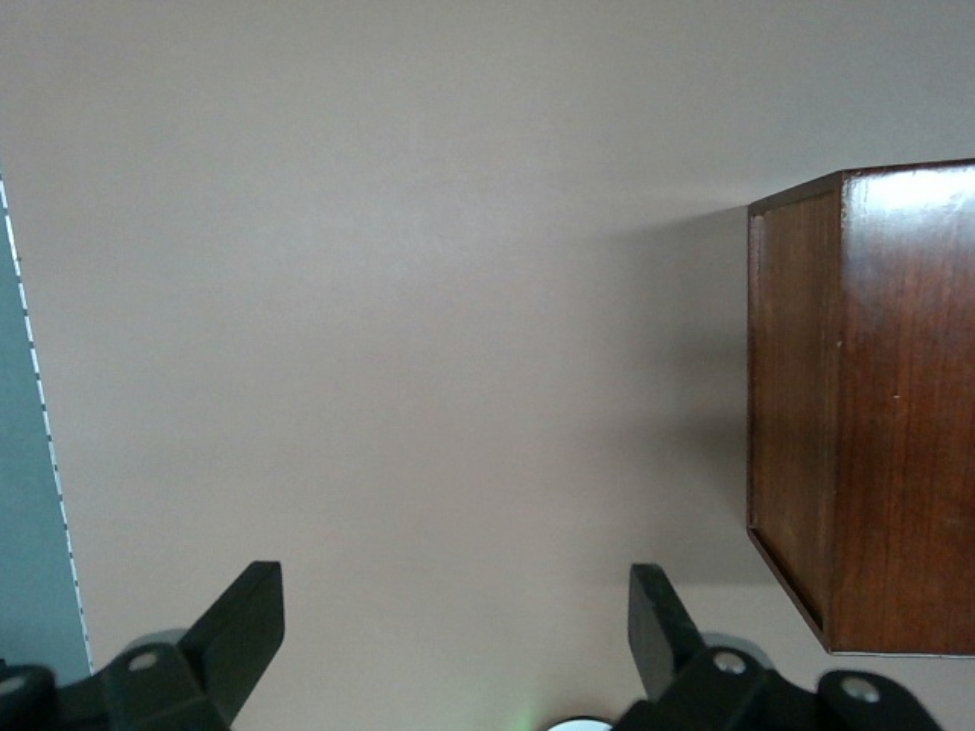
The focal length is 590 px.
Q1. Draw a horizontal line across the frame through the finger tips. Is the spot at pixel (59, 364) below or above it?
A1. above

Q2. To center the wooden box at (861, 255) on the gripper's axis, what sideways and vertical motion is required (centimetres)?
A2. 25.2 to the right, then 11.9 up

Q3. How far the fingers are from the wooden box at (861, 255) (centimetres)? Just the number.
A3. 36.2

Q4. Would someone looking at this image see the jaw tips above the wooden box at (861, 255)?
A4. no

